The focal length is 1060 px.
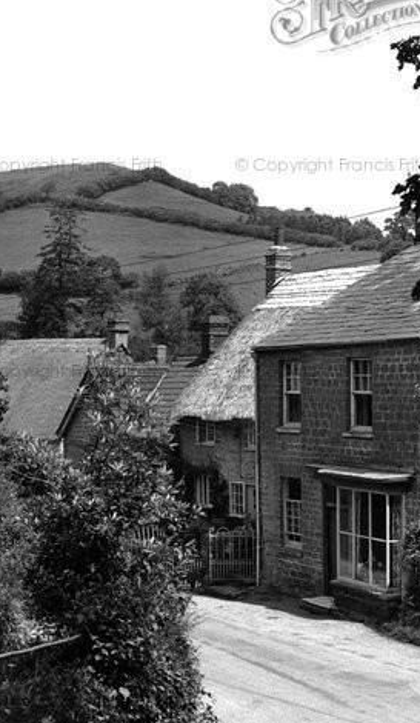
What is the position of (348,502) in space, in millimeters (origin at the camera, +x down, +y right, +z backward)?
(3502, 3444, -26208)

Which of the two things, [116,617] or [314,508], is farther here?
[314,508]

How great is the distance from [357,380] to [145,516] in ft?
48.0

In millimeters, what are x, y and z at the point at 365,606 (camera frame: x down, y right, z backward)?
(5799, 3672, -24874)

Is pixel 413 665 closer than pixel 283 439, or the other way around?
pixel 413 665

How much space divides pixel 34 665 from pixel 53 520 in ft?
5.44

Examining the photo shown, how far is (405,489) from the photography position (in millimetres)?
24349

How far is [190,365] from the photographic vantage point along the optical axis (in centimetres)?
3857

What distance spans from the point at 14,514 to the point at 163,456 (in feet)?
28.2

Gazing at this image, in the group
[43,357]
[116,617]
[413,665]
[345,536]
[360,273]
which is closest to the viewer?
[116,617]

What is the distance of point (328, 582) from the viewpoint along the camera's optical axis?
27034 mm

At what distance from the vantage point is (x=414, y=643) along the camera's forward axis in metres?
22.5

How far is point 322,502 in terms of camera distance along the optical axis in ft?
89.1

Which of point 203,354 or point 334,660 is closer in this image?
point 334,660

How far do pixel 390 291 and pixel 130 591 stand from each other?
1707 cm

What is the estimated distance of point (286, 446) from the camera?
28926 millimetres

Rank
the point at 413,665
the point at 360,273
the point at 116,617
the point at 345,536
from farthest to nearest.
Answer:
the point at 360,273
the point at 345,536
the point at 413,665
the point at 116,617

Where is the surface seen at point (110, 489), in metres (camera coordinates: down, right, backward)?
(1.52, -1.18, -12.48)

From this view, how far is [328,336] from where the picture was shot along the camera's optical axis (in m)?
27.3

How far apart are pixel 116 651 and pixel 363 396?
15326 mm

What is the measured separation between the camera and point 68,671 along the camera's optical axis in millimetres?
11640

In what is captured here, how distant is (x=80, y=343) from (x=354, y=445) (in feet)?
87.2

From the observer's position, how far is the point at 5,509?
21.2 meters
